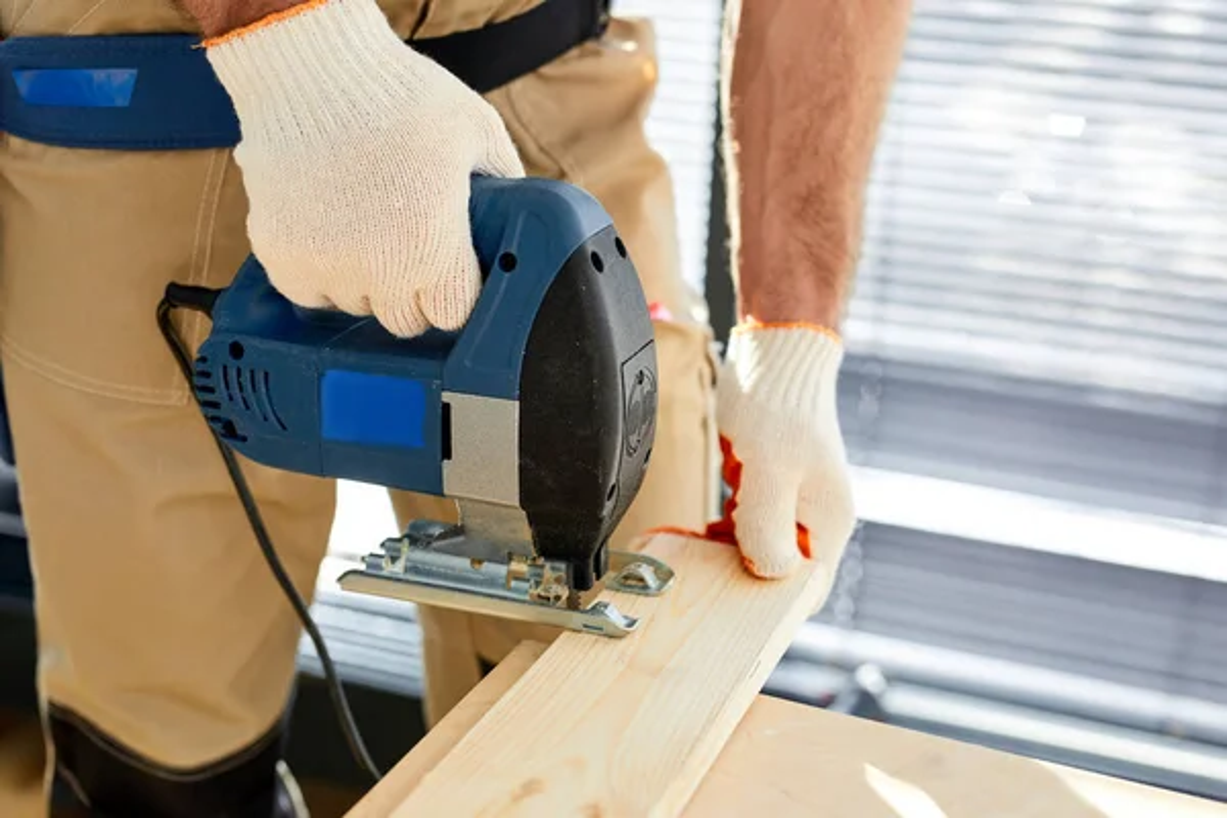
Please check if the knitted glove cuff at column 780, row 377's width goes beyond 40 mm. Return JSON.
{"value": true}

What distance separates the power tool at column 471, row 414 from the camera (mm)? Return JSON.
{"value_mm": 960}

